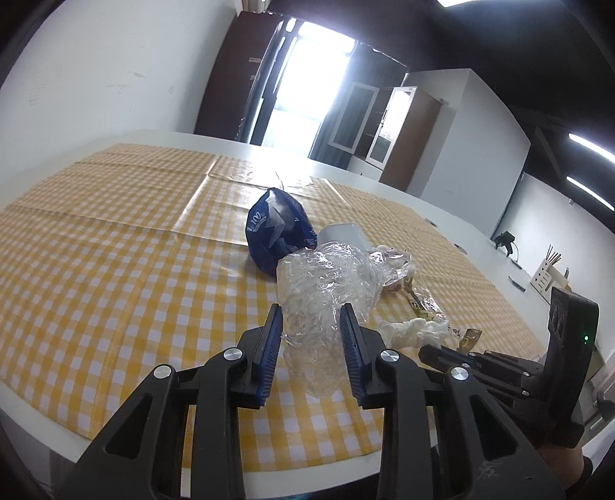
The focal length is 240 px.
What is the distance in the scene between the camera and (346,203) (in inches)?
25.87

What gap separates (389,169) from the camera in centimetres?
240.4

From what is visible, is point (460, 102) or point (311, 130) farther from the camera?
point (311, 130)

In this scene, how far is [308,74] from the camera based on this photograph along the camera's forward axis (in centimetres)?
273.7

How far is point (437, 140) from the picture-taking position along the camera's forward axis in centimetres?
213.4

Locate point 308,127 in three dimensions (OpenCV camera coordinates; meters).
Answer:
(-0.028, -1.966, 3.248)

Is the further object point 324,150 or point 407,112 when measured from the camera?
point 324,150

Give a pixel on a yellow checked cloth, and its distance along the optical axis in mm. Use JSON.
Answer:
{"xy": [115, 269], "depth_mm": 189}

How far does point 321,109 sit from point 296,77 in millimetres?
650

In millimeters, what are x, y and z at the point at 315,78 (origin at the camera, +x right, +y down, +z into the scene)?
(75, -2613, 2786)

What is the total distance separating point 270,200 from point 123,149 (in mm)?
647

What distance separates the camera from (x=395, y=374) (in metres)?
0.066

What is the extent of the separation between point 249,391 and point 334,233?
25.5cm

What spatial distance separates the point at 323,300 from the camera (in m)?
0.119

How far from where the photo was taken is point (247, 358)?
0.251ft

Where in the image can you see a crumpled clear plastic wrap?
[327, 285]

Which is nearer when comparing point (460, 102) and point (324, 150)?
point (460, 102)

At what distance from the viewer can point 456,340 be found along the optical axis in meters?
0.273

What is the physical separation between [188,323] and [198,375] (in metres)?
0.133
